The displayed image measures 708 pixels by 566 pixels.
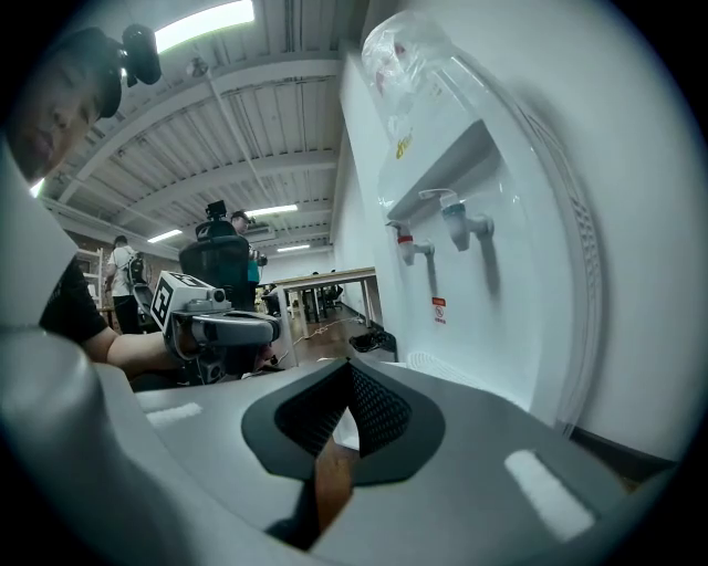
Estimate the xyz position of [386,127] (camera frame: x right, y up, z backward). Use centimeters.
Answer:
(16.8, 72.2, -63.9)

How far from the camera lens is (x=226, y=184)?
2.434 m

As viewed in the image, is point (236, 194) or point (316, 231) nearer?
point (236, 194)

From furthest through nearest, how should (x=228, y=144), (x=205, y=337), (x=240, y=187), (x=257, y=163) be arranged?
(x=240, y=187)
(x=257, y=163)
(x=228, y=144)
(x=205, y=337)

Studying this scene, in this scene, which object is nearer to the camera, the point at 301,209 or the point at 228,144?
the point at 228,144

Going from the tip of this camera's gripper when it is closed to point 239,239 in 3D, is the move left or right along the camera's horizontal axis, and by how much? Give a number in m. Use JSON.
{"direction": "left", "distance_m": 0.710}

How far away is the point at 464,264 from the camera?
204 millimetres

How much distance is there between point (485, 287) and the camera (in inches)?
6.79

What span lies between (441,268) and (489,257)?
0.090 m

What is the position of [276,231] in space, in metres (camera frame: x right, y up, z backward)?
(-2.164, 1.309, -4.461)

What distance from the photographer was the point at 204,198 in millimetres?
2781

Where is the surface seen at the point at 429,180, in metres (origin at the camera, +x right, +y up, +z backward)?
(0.112, 0.139, -0.209)

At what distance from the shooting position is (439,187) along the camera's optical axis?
0.214 meters

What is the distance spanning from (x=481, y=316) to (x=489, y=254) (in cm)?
7.9

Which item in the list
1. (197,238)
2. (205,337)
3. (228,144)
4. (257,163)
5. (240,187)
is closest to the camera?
(205,337)

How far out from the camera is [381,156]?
74.3 cm

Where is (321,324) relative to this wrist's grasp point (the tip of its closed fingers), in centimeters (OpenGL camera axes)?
(-59.1, -87.4, -308.3)

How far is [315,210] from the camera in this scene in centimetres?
414.9

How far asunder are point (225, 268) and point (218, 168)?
2852 millimetres

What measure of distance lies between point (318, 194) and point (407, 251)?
4257 mm

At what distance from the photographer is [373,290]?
2.152 meters

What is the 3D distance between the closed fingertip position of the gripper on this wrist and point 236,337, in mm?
135

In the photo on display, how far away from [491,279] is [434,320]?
0.143 meters

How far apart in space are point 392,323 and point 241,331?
90.7 cm

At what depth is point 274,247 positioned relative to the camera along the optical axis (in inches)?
176.89

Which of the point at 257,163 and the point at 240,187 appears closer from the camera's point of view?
the point at 257,163

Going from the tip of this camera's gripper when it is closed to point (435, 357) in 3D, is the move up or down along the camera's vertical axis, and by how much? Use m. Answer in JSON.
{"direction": "down", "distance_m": 0.100}
